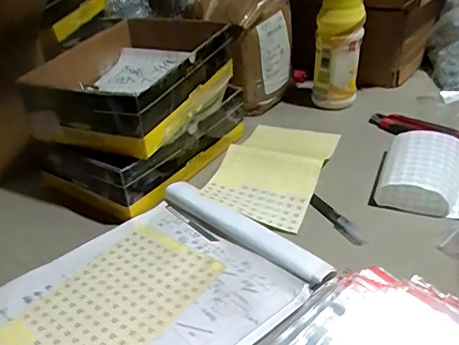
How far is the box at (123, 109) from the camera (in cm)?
59.5
